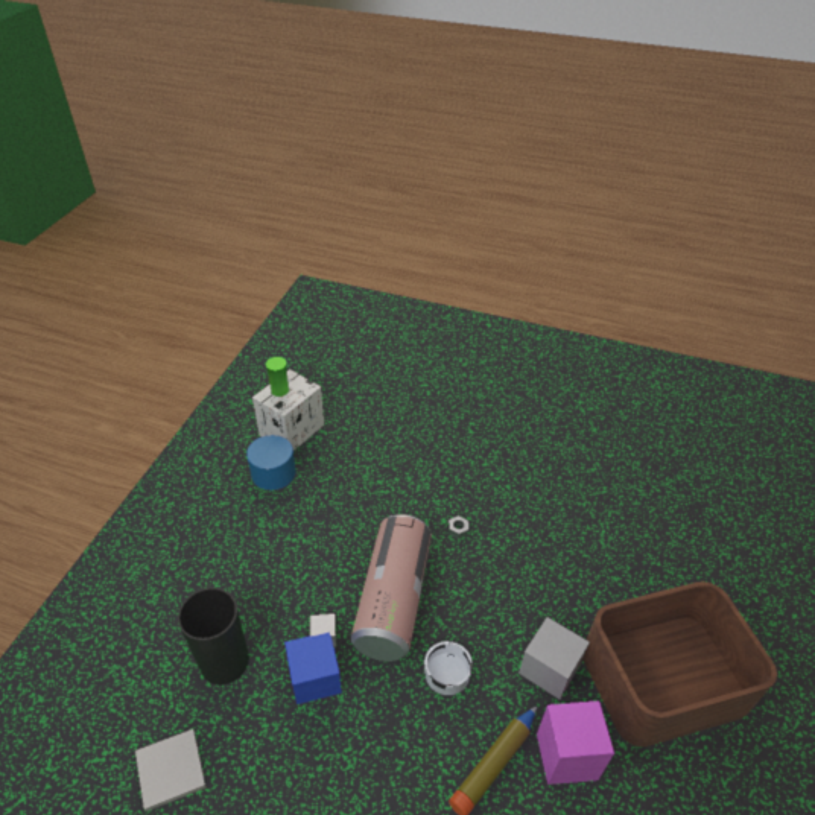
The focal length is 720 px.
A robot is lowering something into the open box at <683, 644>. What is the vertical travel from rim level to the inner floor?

~5.6 centimeters

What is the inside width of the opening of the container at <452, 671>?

~3.8 centimeters

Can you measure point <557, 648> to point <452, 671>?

~9.7 centimeters

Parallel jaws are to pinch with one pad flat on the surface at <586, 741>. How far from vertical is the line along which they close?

~0 degrees

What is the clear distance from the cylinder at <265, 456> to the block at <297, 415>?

~0.8 centimeters

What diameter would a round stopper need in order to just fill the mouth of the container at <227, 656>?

~4.6 centimeters

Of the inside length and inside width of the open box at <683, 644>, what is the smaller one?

~9.4 centimeters

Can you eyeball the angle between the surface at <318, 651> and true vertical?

~90 degrees

